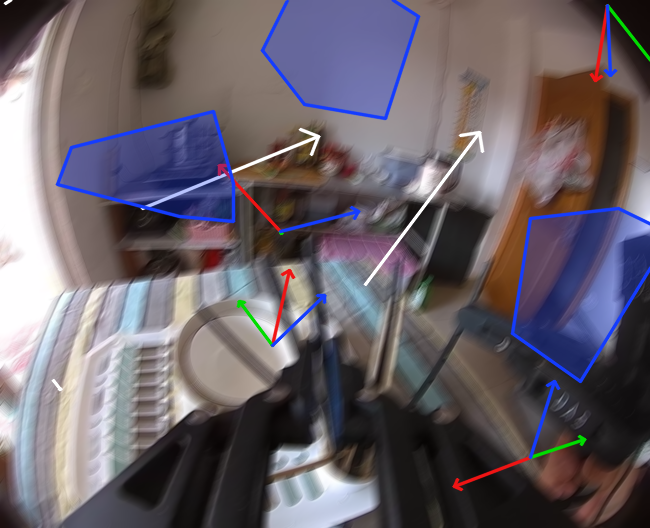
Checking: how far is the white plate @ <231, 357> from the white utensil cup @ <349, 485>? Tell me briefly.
Around 18.4 centimeters.
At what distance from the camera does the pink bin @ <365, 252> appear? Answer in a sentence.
I'd say 142.8 centimeters.
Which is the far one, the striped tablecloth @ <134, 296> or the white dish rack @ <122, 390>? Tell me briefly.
The striped tablecloth.
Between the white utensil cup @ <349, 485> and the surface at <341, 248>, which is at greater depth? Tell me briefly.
The surface at <341, 248>.
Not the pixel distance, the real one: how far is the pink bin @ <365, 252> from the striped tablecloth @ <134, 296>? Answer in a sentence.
That's roughly 123.7 centimeters.
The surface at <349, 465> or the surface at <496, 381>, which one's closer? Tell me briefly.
Should be the surface at <349, 465>.
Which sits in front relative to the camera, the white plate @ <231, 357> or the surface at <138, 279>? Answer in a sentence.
Pretty sure it's the white plate @ <231, 357>.
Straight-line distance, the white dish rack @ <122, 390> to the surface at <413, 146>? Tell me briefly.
177.3 centimeters
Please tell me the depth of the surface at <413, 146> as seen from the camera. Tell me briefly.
Somewhere near 139.2 centimeters.
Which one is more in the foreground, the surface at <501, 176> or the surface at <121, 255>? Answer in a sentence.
The surface at <121, 255> is in front.
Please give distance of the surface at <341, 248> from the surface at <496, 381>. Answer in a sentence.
It comes to 122.1 centimeters.
